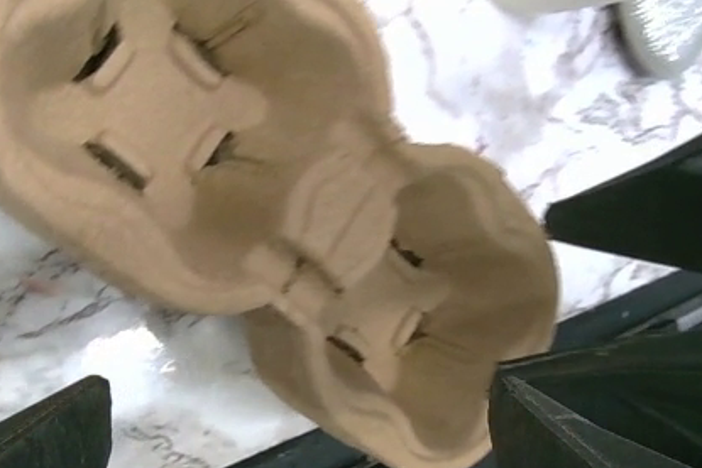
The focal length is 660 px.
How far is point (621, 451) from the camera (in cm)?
9.9
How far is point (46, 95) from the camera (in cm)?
18.1
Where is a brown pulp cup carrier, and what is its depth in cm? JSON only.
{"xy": [166, 97], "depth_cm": 20.3}
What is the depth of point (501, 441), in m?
0.142
